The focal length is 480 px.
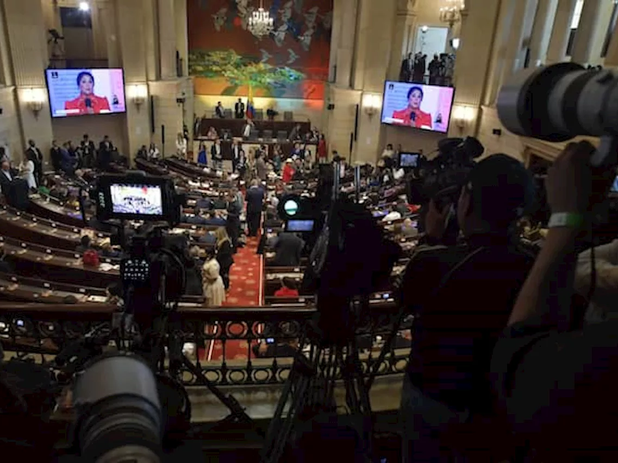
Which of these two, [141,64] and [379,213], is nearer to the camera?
[379,213]

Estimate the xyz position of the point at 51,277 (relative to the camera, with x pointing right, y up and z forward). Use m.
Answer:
(-3.97, -0.71, 7.38)

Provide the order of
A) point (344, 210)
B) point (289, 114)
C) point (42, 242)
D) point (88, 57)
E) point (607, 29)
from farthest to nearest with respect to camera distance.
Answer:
point (289, 114) → point (88, 57) → point (607, 29) → point (42, 242) → point (344, 210)

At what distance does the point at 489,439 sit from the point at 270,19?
20866 mm

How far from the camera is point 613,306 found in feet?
4.31

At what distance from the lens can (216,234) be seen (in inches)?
368

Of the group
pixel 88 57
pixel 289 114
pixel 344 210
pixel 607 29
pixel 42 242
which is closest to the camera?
pixel 344 210

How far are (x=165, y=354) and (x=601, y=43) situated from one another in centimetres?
1711

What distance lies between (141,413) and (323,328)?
58.5 inches

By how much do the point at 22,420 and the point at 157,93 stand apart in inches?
669

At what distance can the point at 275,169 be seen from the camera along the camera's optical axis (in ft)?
59.0

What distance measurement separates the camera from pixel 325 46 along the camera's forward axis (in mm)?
23562

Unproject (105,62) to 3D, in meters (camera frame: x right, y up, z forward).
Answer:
(-7.25, 6.03, 17.07)

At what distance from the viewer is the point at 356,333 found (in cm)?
249

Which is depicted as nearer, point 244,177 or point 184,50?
point 244,177

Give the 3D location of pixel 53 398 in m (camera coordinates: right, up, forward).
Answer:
(-1.42, -0.93, 2.66)

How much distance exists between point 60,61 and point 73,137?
9.41 ft

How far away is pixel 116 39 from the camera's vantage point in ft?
54.0

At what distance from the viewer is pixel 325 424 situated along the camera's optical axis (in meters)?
2.34

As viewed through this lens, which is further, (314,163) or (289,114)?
(289,114)

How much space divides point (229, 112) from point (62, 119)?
8863 millimetres

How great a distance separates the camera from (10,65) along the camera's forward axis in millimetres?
13266

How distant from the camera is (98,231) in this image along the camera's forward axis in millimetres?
9049
